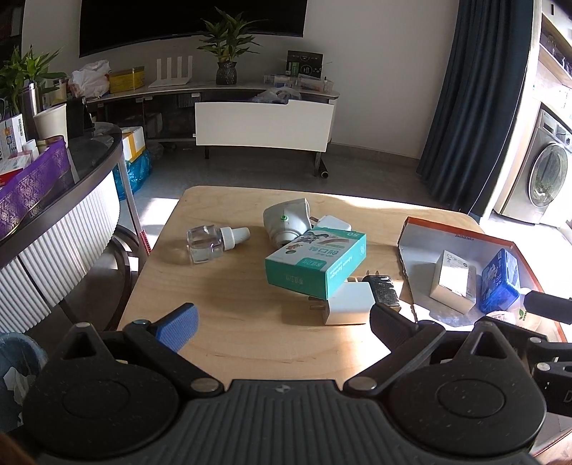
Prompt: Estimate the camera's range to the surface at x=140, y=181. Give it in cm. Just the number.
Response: 98.3

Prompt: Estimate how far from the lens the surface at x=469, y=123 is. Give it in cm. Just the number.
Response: 87.5

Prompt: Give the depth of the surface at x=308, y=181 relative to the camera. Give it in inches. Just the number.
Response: 45.2

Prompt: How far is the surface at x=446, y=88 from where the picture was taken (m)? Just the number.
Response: 0.999

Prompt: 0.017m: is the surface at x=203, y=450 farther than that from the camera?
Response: yes

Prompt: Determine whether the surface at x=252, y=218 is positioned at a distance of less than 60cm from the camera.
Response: yes

